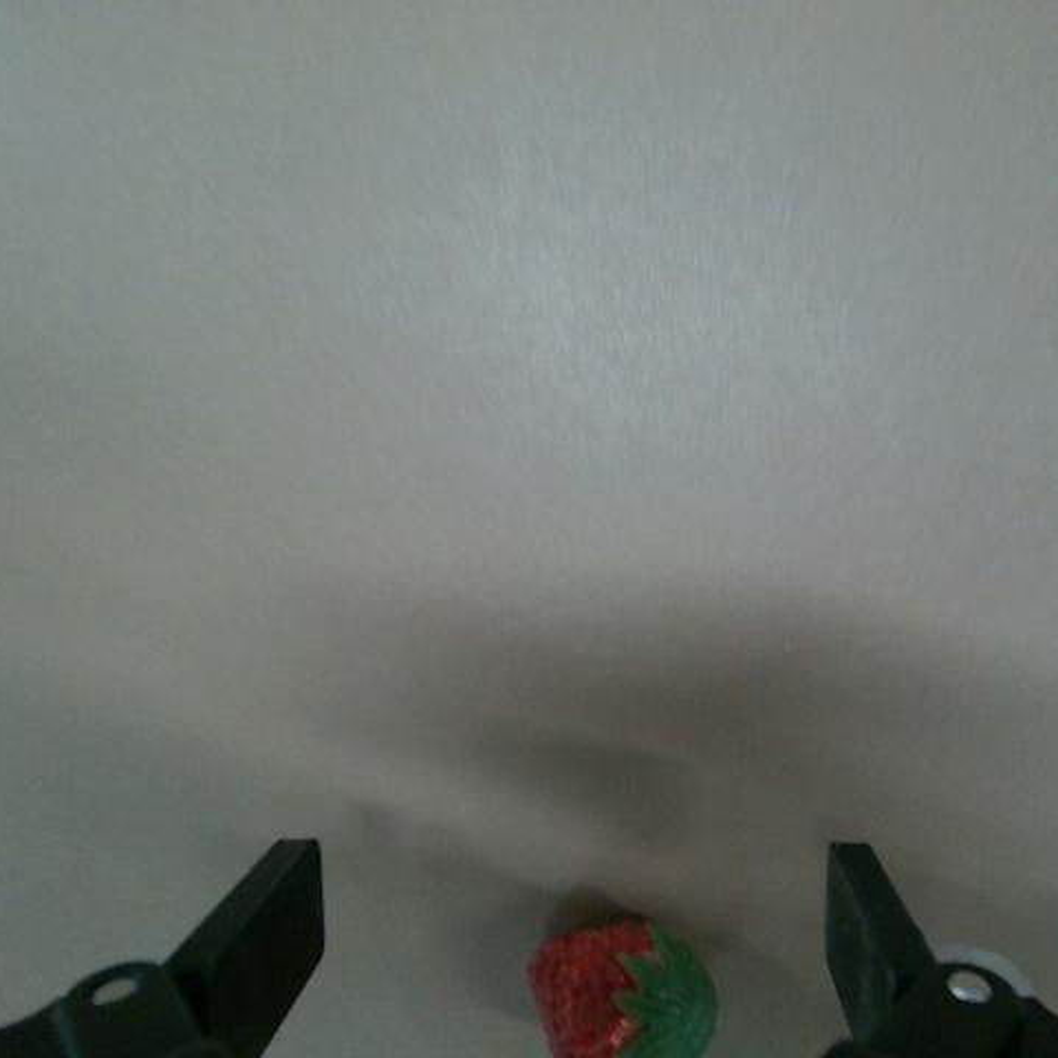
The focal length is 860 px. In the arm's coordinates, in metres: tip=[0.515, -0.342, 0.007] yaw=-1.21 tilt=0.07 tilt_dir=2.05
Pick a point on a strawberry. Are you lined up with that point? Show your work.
Strawberry: at (624, 992)
Where the gripper would land: (585, 830)
Error right in the image: about 0.010 m
Error up in the image: about -0.020 m
Image right, in the arm's axes = (cos(yaw), sin(yaw)) = (cos(-1.21), sin(-1.21)) = (0.353, -0.936)
Image up, in the arm's axes = (-sin(yaw), cos(yaw)) = (0.936, 0.353)
Move = error right * image right + error up * image up = 0.010 * (0.353, -0.936) + (-0.020) * (0.936, 0.353) = (-0.015, -0.016) m
Target = tip + move = (0.515, -0.342) + (-0.015, -0.016) = (0.500, -0.358) m
Length of the move = sqrt((-0.015)^2 + (-0.016)^2) = 0.022 m
Lined up (within 0.02 m)? 0.022 >= 0.02, so no
